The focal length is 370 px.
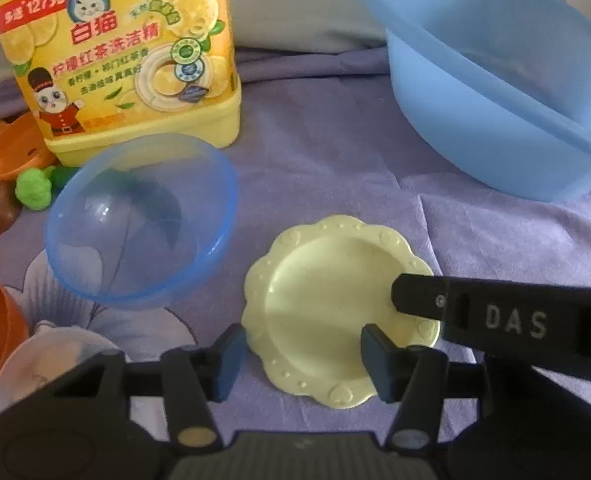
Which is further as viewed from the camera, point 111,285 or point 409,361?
point 111,285

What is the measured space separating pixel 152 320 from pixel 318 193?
0.122 metres

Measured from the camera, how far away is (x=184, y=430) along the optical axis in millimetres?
62

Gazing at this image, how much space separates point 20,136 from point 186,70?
0.651 feet

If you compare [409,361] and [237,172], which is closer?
[409,361]

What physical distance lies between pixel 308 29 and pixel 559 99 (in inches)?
10.28

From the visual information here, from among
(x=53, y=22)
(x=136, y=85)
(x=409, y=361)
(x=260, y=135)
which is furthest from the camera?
(x=260, y=135)

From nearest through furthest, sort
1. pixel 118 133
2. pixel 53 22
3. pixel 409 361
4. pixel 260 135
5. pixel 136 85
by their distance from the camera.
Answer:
1. pixel 409 361
2. pixel 53 22
3. pixel 136 85
4. pixel 118 133
5. pixel 260 135

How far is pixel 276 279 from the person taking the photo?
179 millimetres

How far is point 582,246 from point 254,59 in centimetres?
30.0

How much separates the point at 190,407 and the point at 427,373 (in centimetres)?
5.8

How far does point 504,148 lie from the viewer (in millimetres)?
181

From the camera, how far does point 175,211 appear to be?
0.708ft

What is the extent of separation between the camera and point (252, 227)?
0.208 meters

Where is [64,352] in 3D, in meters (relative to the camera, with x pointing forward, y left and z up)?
(0.134, 0.105, -0.051)

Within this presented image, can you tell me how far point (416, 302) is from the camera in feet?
0.448

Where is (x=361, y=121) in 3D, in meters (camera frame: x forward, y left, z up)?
(0.261, -0.050, 0.089)

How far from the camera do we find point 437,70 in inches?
6.67

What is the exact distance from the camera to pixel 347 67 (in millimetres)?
294

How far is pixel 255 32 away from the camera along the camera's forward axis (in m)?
0.274

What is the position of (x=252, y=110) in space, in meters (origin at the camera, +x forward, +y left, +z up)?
(0.271, 0.034, 0.102)

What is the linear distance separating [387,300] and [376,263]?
0.020 m

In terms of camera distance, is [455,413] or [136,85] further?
[136,85]
